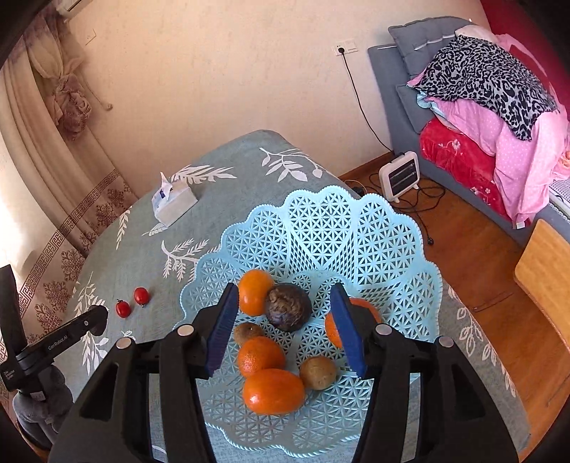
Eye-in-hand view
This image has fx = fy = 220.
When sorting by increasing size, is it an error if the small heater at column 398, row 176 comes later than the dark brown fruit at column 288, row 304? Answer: no
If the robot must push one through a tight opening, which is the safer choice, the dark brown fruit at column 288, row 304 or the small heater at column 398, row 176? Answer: the dark brown fruit
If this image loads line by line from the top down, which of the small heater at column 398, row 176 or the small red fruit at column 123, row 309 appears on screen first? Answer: the small heater
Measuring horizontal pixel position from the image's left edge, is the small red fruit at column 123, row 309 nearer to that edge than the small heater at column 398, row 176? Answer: yes
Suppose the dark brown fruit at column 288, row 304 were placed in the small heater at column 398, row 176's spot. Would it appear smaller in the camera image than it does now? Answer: yes
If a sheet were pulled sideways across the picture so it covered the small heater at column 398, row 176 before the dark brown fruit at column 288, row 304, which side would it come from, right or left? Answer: right
